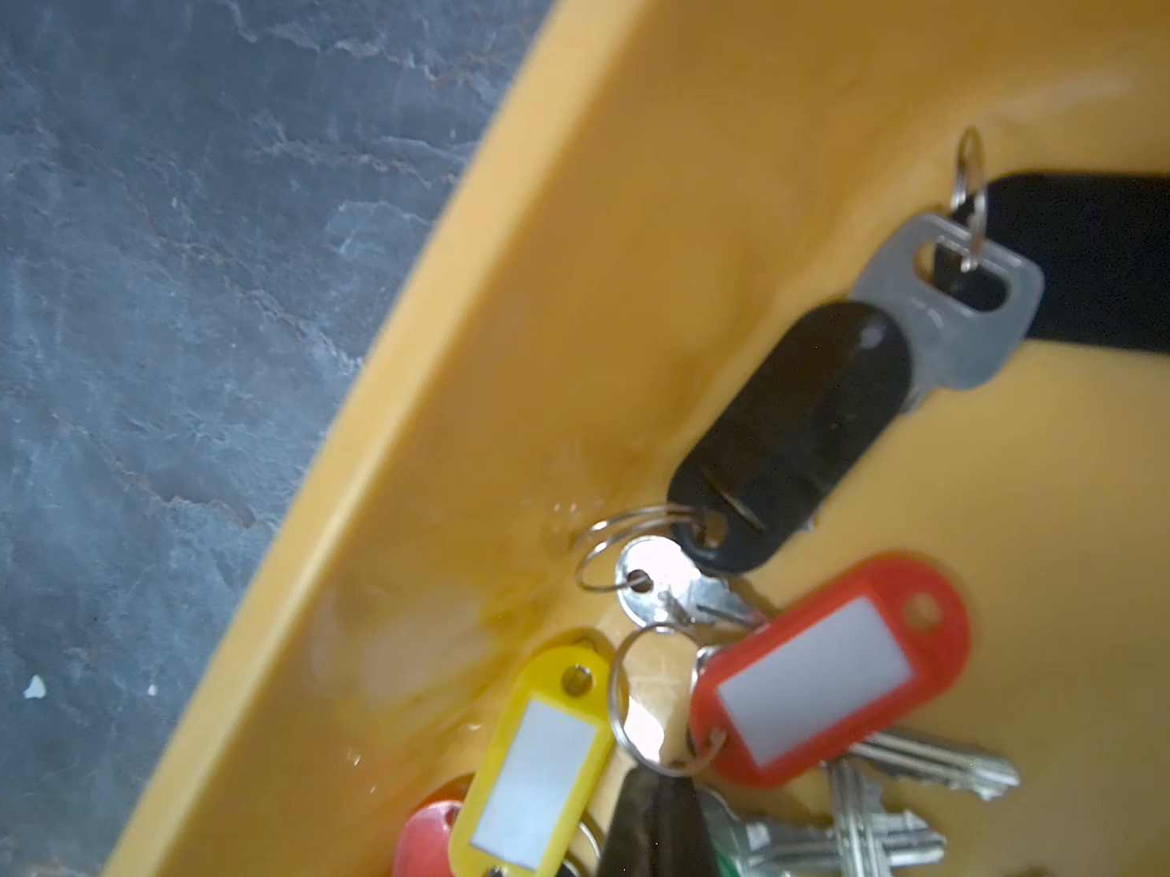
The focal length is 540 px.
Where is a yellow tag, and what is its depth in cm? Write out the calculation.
Position in the image: (551, 743)
Edges: (496, 868), (592, 650)
Span in the image = sqrt((592 - 496)**2 + (868 - 650)**2) = 238 px
Physical span ~ 4.4 cm
Distance from the camera = focal length * physical span / span in the image = 540 * 4.4 / 238 = 10.0 cm
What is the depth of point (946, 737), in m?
0.09
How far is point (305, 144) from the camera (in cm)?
12.3
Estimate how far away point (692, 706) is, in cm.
9.8
